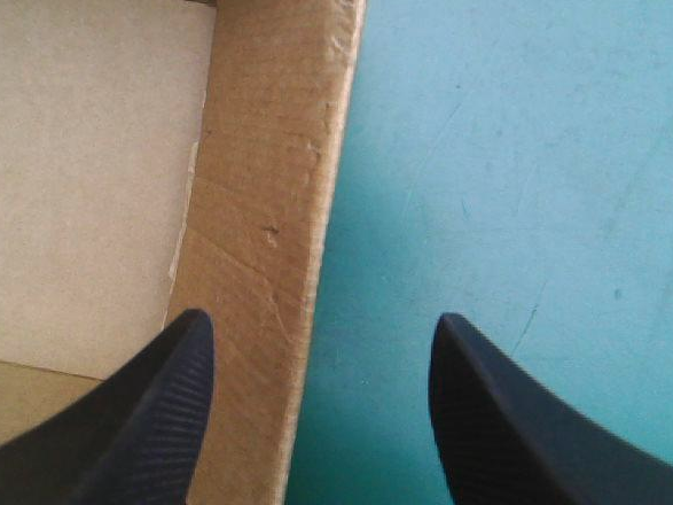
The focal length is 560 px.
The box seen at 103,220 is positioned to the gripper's left.
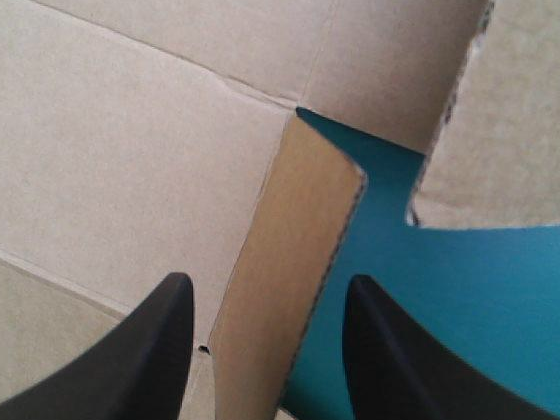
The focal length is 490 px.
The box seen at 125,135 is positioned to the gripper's left.
